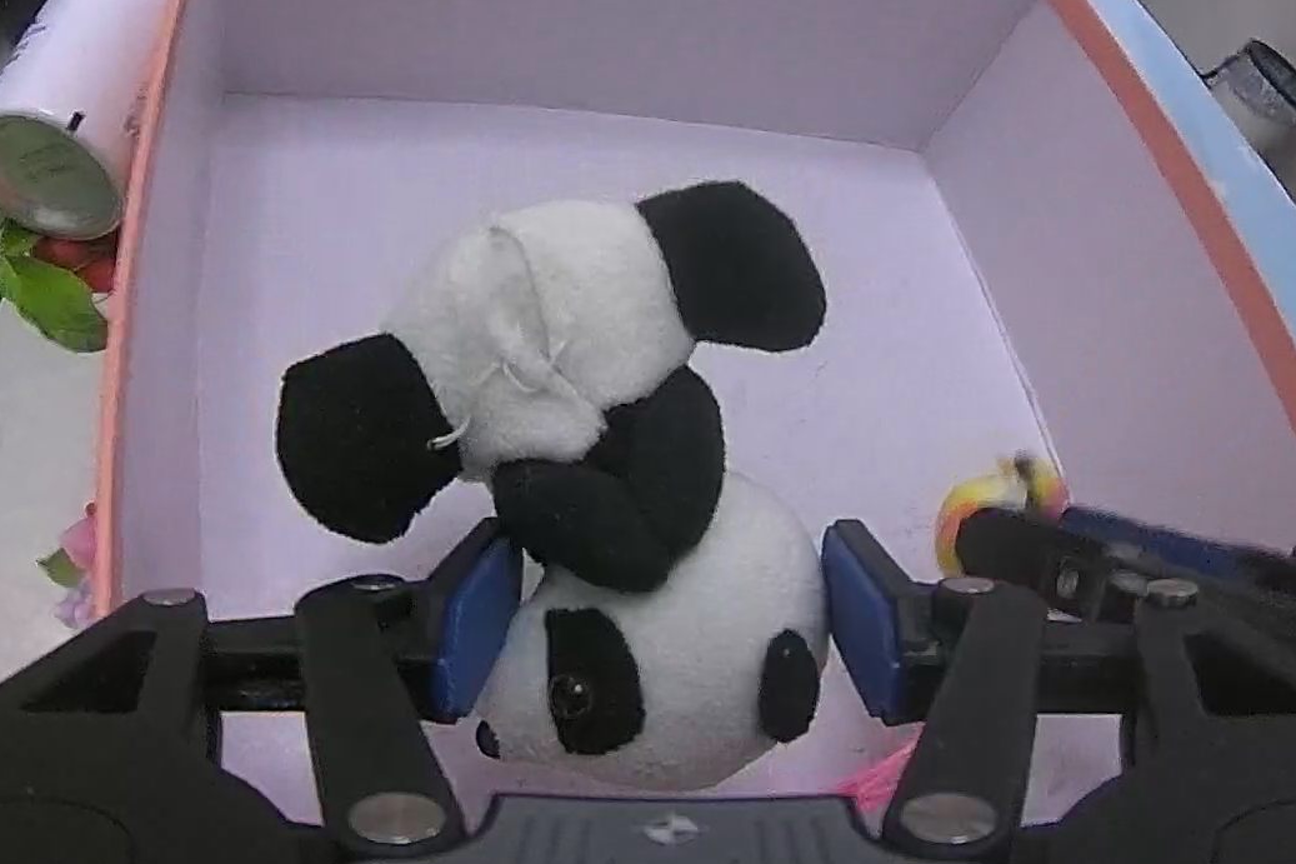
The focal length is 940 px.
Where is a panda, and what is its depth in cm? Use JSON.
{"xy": [528, 369], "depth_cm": 14.0}
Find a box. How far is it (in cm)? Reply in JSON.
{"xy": [430, 19], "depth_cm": 29.4}
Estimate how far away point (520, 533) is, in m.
0.135
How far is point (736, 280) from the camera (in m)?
0.155
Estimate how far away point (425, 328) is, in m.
0.144
